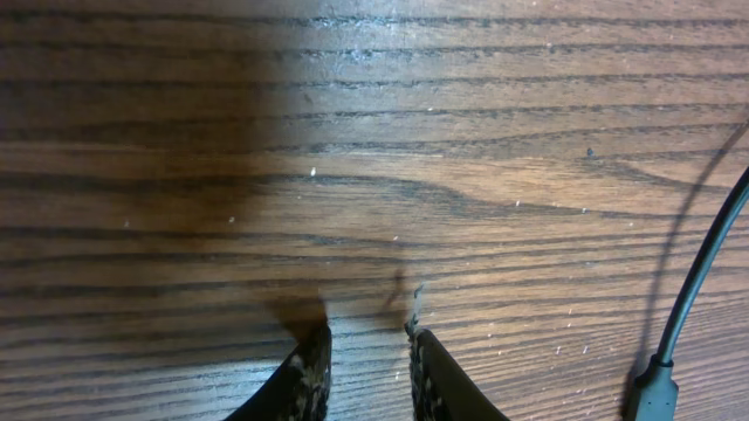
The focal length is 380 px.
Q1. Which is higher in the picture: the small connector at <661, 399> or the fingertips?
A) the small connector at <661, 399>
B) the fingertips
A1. B

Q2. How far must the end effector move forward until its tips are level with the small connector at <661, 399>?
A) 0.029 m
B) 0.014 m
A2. A

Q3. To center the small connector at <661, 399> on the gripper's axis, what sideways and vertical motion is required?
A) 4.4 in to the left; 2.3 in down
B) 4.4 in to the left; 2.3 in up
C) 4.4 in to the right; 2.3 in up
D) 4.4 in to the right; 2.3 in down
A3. D

